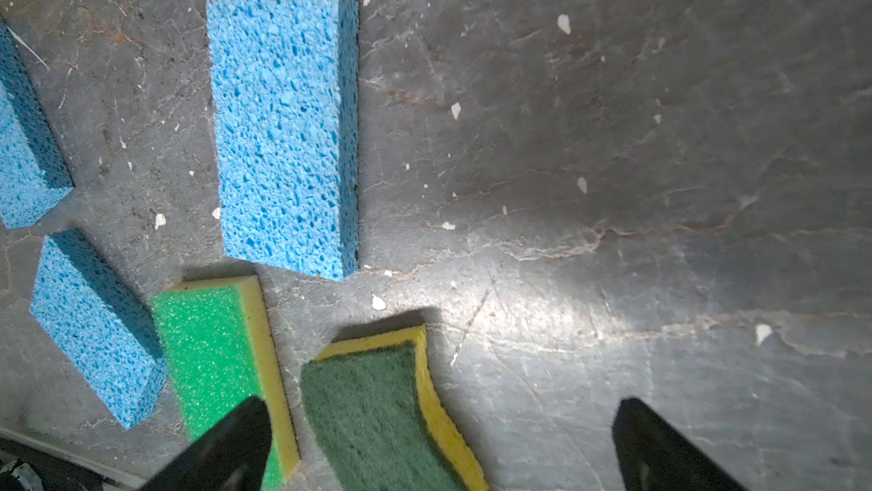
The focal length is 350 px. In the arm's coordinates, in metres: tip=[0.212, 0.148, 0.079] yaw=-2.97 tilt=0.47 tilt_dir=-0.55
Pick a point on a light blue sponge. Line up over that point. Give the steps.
Light blue sponge: pixel (284, 39)
Where the gripper would land: (495, 303)
Gap right in the image ≈ -0.093 m
Gap up in the image ≈ 0.109 m
Image right, in the arm's axes = (cos(yaw), sin(yaw)) = (cos(-2.97), sin(-2.97)) = (-0.985, -0.171)
Image up, in the arm's axes = (-sin(yaw), cos(yaw)) = (0.171, -0.985)
Move = gap right × image right + gap up × image up = -0.093 × (-0.985, -0.171) + 0.109 × (0.171, -0.985) = (0.110, -0.091) m
Goal = tip + move = (0.212, 0.148) + (0.110, -0.091) = (0.322, 0.057) m
Distance to move = √(0.110² + (-0.091)²) = 0.143 m
Lined up before moving (within 0.02 m)? 0.143 ≥ 0.02, so no
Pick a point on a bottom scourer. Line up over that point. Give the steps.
Bottom scourer: pixel (210, 318)
Where the gripper would land: (495, 303)
Gap right in the image ≈ -0.155 m
Gap up in the image ≈ -0.023 m
Image right, in the arm's axes = (cos(yaw), sin(yaw)) = (cos(-2.97), sin(-2.97)) = (-0.985, -0.171)
Image up, in the arm's axes = (-sin(yaw), cos(yaw)) = (0.171, -0.985)
Move = gap right × image right + gap up × image up = -0.155 × (-0.985, -0.171) + (-0.023) × (0.171, -0.985) = (0.149, 0.049) m
Goal = tip + move = (0.212, 0.148) + (0.149, 0.049) = (0.361, 0.197) m
Distance to move = √(0.149² + 0.049²) = 0.157 m
Lined up before moving (within 0.02 m)? 0.157 ≥ 0.02, so no
